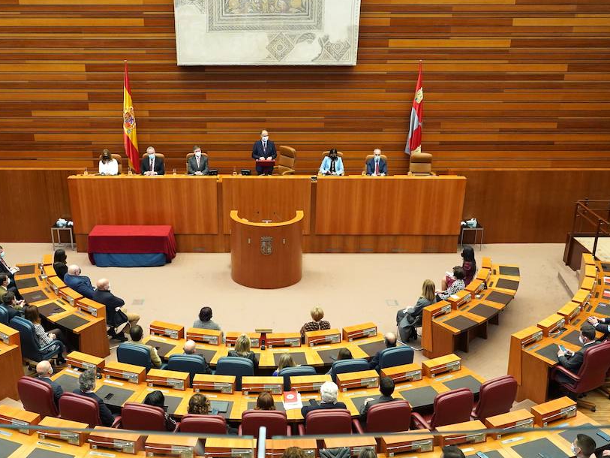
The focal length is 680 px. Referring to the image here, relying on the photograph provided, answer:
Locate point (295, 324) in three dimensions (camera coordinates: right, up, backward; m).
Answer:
(-0.15, -1.39, -9.87)

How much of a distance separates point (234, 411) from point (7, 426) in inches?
170

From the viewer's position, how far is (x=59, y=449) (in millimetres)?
4624

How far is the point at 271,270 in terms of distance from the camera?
11.0 meters

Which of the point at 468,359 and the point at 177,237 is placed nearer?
the point at 468,359

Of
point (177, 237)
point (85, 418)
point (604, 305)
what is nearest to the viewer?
point (85, 418)

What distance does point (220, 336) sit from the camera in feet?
27.4

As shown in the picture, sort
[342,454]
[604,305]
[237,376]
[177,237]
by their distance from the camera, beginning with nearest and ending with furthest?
[342,454], [237,376], [604,305], [177,237]

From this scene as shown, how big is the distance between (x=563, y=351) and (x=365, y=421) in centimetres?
283

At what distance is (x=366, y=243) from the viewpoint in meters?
12.9

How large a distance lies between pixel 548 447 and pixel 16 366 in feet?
18.4

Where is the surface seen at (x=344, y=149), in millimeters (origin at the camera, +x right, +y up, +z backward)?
(794, 1611, -14087)

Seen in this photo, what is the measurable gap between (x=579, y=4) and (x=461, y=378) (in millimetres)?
9294

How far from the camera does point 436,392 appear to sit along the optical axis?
680 cm

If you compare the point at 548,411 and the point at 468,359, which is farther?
the point at 468,359

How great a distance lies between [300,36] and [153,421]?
9.27 meters

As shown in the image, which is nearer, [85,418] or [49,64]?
[85,418]

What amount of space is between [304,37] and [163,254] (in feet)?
16.0

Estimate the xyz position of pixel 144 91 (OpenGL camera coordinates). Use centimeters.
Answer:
(-319, 271, -1357)

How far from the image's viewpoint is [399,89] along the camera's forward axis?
13777 mm

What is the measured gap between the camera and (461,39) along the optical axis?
1358 centimetres

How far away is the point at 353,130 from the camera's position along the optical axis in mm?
13972

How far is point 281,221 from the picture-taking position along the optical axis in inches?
463
